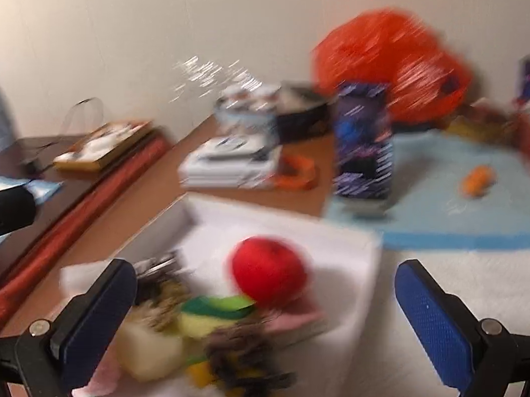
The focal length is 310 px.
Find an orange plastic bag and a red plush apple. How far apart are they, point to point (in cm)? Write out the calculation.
Orange plastic bag: at (387, 46), depth ≈ 49.7 cm
Red plush apple: at (270, 272), depth ≈ 21.6 cm
Offset across the image ≈ 36.9 cm
Depth offset = 49.7 − 21.6 = 28.1 cm
Total distance = √(offset across the image² + depth offset²) = √(36.9² + 28.1²) = 46.4 cm
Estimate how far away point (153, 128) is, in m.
0.970
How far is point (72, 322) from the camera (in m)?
0.067
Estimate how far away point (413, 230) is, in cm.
35.3
